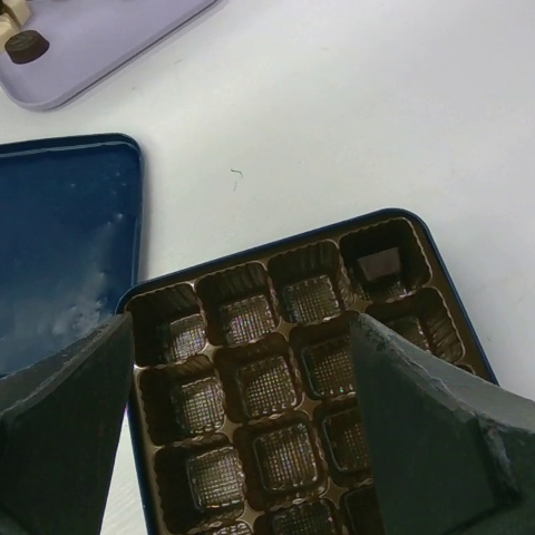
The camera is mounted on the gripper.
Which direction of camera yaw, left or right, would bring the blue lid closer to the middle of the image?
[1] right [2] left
[2]
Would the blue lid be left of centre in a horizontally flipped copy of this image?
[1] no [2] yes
[1]
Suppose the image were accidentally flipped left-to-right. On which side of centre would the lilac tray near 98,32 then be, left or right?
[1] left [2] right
[2]
